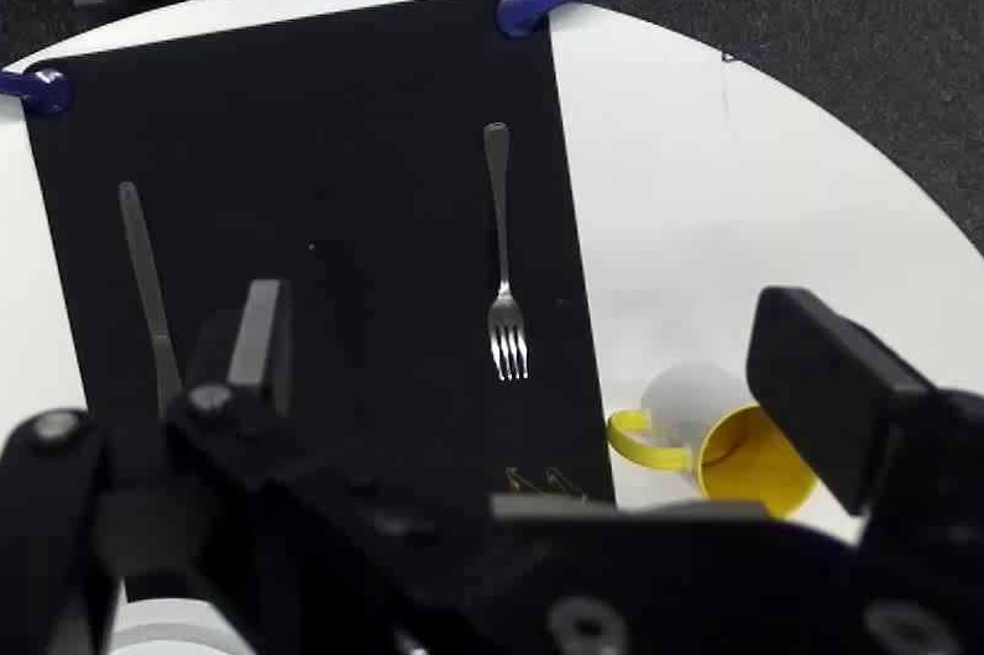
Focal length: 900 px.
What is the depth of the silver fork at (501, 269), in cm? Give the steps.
Physical span ≈ 18.0 cm
Opposite edges: (489, 124), (511, 380)
Apparent span = √((511 - 489)² + (380 - 124)²) = 257 px
Depth = focal length × physical span / apparent span = 900 × 18.0 / 257 = 63.0 cm
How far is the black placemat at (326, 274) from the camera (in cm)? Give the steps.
Physical span ≈ 35.3 cm
Opposite edges: (68, 312), (577, 239)
Apparent span = √((577 - 68)² + (312 - 239)²) = 514 px
Depth = focal length × physical span / apparent span = 900 × 35.3 / 514 = 61.8 cm
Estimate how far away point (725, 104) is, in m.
0.620
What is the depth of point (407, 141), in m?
0.612
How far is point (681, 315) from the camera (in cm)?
63.6
